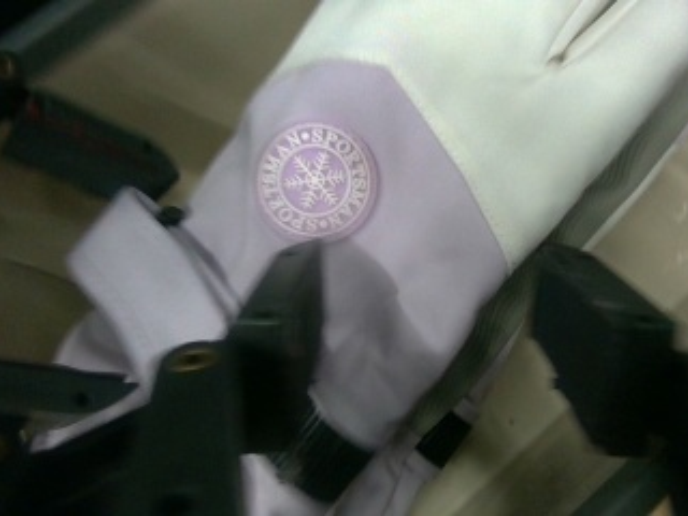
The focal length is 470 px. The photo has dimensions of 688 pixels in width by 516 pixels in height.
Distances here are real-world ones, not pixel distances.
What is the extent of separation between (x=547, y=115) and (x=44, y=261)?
185mm

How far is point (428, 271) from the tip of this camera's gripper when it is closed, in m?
0.004

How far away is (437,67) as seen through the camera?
11.3cm

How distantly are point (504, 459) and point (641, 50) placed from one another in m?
0.125

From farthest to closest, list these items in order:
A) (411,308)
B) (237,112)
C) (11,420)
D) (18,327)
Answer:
(237,112)
(18,327)
(411,308)
(11,420)

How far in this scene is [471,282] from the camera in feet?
0.350

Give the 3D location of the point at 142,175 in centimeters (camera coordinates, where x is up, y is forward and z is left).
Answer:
(2.6, 15.4, 6.3)

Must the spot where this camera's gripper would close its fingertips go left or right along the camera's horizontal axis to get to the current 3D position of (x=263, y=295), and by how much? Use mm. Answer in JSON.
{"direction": "left", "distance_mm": 32}

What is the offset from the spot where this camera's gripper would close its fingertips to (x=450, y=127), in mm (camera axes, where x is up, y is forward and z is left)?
(38, 0, -7)

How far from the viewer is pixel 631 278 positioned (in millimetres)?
159

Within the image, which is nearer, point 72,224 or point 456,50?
point 456,50

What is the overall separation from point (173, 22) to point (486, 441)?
0.582 ft

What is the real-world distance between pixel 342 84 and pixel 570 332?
0.079 metres

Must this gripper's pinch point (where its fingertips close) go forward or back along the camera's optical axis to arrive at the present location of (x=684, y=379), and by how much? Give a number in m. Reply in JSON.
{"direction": "back", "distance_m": 0.050}

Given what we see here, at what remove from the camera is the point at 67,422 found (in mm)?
95

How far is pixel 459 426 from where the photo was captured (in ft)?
0.490

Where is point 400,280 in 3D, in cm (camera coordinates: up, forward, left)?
(-0.5, 11.2, -1.4)

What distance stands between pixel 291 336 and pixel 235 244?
0.056 meters

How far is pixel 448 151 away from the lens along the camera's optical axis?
111 mm

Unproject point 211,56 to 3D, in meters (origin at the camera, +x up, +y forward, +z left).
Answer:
(0.077, 0.182, 0.050)

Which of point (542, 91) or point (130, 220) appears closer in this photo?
point (542, 91)

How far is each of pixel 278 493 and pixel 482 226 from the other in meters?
0.072

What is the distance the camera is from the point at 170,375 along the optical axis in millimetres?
66

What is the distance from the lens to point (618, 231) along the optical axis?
16.6cm

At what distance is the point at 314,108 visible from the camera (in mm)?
118

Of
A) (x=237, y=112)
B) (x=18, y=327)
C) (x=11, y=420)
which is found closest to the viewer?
(x=11, y=420)
